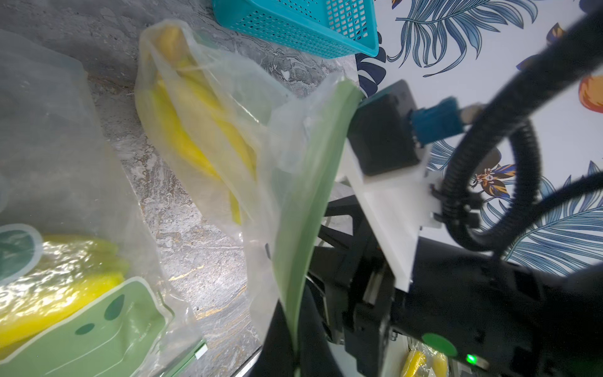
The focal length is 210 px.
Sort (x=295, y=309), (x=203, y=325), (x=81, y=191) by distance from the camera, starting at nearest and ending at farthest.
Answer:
(x=295, y=309) < (x=81, y=191) < (x=203, y=325)

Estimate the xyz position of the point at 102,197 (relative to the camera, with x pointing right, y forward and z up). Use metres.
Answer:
(-0.191, 0.207, -0.018)

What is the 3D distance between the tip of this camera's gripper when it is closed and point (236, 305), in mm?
252

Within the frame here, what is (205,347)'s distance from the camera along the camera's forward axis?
0.878ft

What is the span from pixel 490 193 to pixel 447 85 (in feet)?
0.89

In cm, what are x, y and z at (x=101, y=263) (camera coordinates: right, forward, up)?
(-14.2, 15.3, -5.8)

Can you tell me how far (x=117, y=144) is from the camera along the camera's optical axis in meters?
0.22

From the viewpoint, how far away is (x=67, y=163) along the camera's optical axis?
0.630ft

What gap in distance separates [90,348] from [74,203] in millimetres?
118

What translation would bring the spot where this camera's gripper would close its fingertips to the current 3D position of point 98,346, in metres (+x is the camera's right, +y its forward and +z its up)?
(-0.141, 0.054, -0.062)

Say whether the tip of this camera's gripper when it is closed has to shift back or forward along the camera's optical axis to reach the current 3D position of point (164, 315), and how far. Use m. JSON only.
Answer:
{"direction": "forward", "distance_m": 0.111}

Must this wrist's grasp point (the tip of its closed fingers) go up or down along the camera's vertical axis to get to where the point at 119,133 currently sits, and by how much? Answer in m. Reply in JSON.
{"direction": "up", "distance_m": 0.094}

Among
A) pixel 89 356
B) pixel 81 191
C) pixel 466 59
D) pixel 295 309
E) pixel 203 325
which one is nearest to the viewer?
pixel 295 309

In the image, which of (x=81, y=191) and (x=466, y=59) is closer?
(x=81, y=191)

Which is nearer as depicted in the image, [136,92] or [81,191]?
[81,191]

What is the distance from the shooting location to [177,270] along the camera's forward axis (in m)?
0.25

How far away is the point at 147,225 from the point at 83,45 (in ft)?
0.58

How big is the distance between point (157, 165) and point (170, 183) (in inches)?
0.93

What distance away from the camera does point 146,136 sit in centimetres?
23.6

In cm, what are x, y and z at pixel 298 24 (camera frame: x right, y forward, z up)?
(0.2, 27.3, 18.7)

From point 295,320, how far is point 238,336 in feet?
0.96

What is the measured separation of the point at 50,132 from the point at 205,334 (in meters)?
0.26

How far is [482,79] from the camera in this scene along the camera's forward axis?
48.4 cm

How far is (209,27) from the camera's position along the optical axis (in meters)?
0.29

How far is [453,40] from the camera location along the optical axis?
1.667 feet

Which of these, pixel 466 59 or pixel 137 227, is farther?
pixel 466 59

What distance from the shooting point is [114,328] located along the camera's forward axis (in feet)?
0.51
